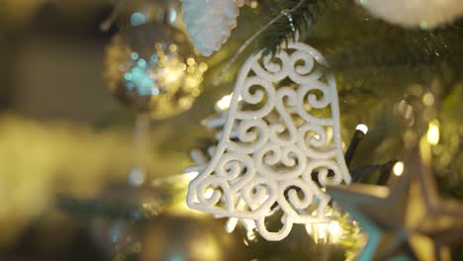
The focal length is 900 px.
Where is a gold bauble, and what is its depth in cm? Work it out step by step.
Pixel: (153, 69)
Opposite edges: (111, 41), (195, 98)
Apparent span = sqrt((195 - 111)^2 + (98 - 41)^2) = 102 px
Real span ≈ 6.6 cm
Distance from the camera = focal length * real span / apparent span = 900 * 6.6 / 102 = 58.2 cm
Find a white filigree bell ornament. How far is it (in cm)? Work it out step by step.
Pixel: (276, 143)
Opposite edges: (250, 220), (310, 46)
Apparent span = sqrt((310 - 250)^2 + (220 - 46)^2) = 184 px
Real span ≈ 8.6 cm
Distance from the camera = focal length * real span / apparent span = 900 * 8.6 / 184 = 42.1 cm
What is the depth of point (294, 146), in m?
0.419
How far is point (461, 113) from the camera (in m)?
0.387
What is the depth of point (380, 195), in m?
0.337
